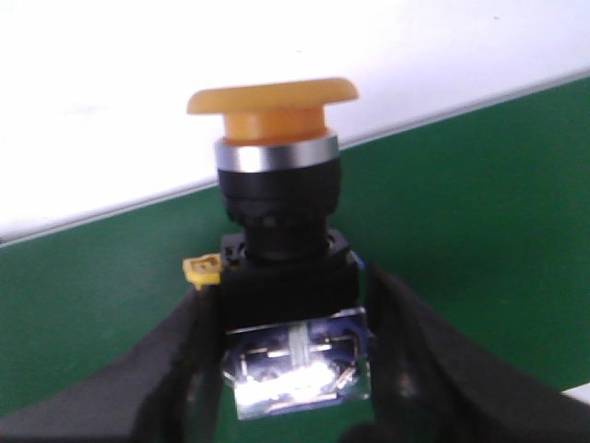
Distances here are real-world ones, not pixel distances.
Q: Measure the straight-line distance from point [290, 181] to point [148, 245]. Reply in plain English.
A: In the real scene, point [290, 181] and point [148, 245] are separated by 133 millimetres, point to point.
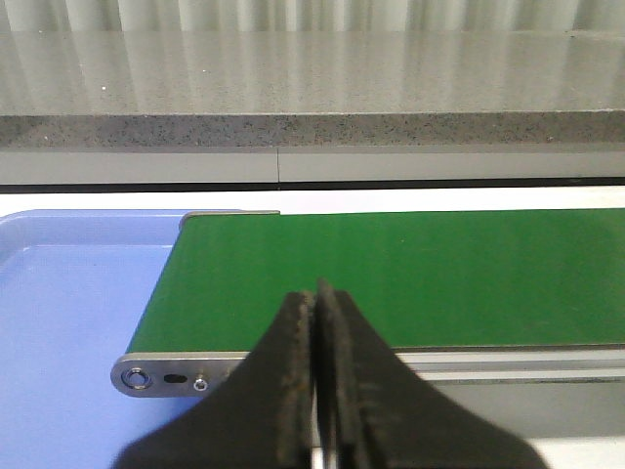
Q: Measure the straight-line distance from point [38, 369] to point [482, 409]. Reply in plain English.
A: In the real scene, point [38, 369] and point [482, 409] are separated by 301 millimetres, point to point.
